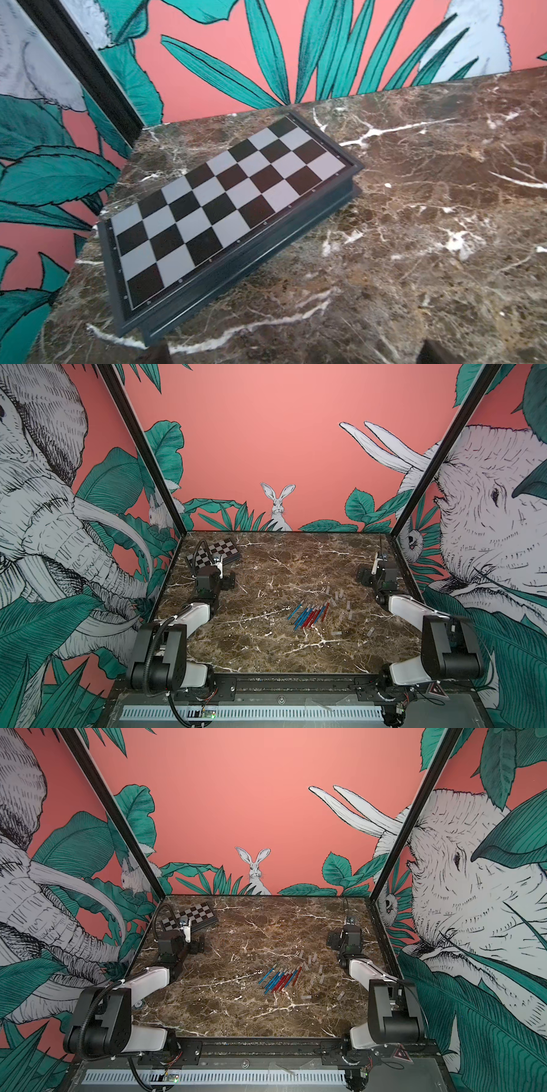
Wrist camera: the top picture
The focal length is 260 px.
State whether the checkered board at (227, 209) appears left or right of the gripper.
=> left
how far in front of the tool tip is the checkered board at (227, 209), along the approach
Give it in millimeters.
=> 165
